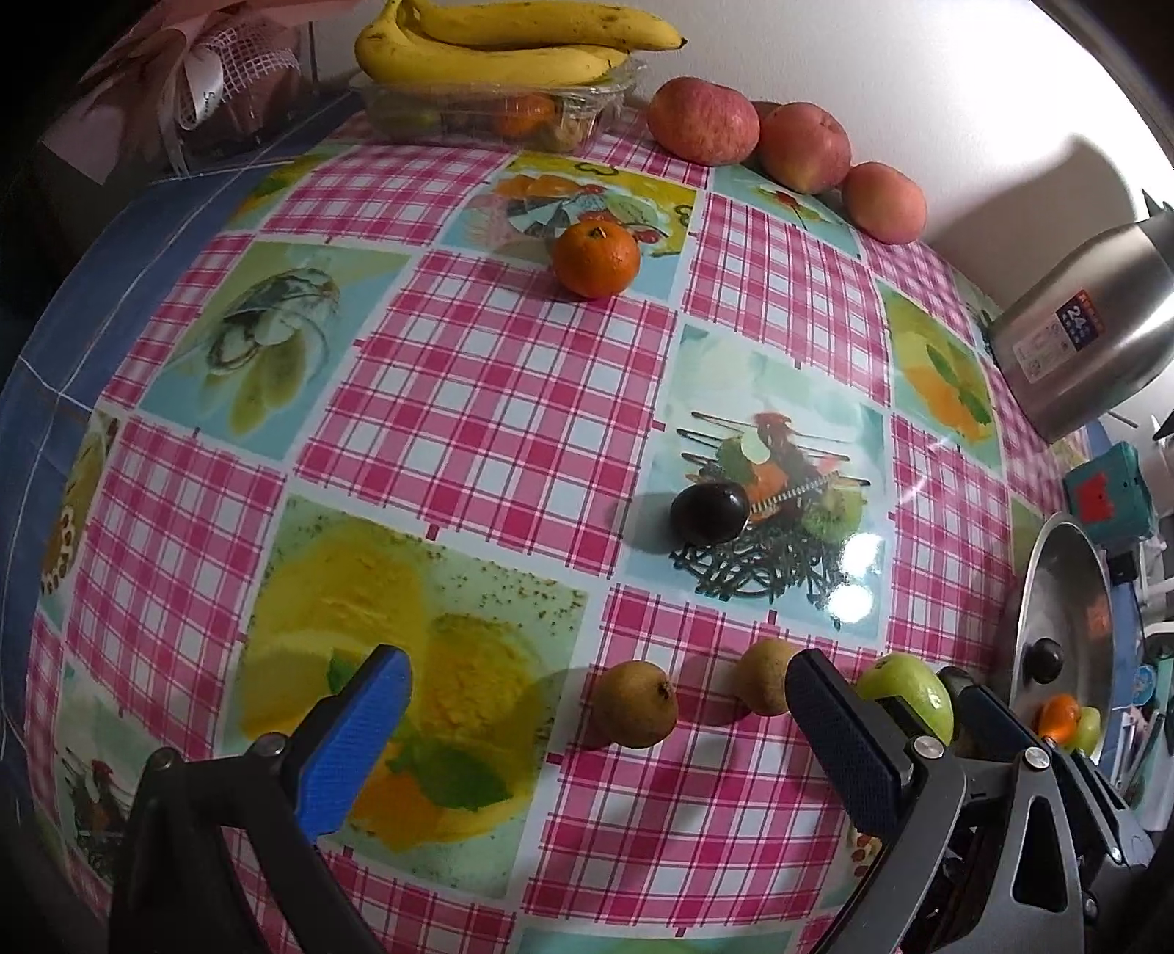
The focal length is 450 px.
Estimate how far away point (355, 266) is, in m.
0.170
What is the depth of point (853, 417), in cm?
18.9
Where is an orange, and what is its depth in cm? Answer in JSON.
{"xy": [593, 256], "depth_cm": 15.8}
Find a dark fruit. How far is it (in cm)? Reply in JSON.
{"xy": [706, 514], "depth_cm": 14.1}
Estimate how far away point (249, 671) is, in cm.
11.7
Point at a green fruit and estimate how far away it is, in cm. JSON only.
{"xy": [899, 674], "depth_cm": 12.7}
